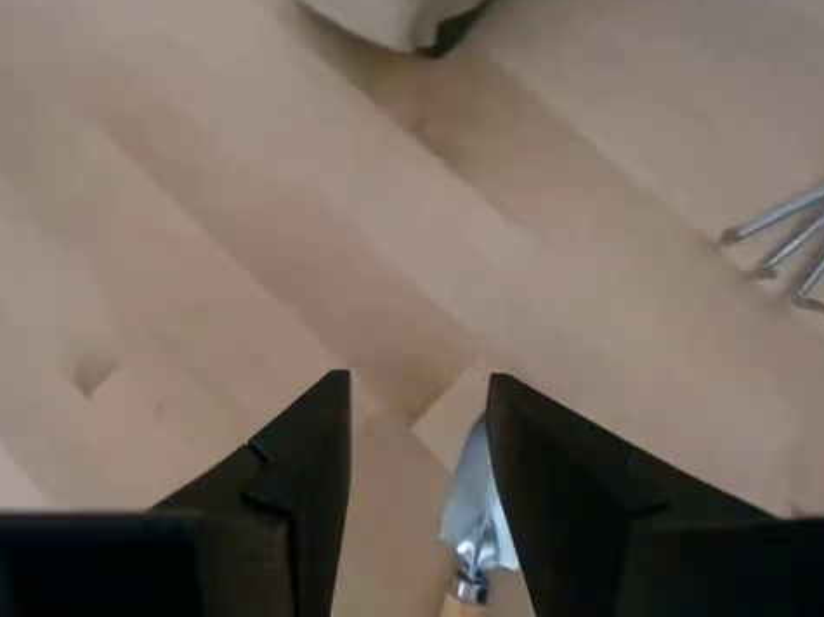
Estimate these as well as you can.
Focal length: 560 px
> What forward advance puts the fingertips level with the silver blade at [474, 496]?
9.1 centimetres
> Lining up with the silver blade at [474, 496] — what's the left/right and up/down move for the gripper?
3.1 centimetres to the right, then 9.9 centimetres down
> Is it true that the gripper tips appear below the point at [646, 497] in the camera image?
no
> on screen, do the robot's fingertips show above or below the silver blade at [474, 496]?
above
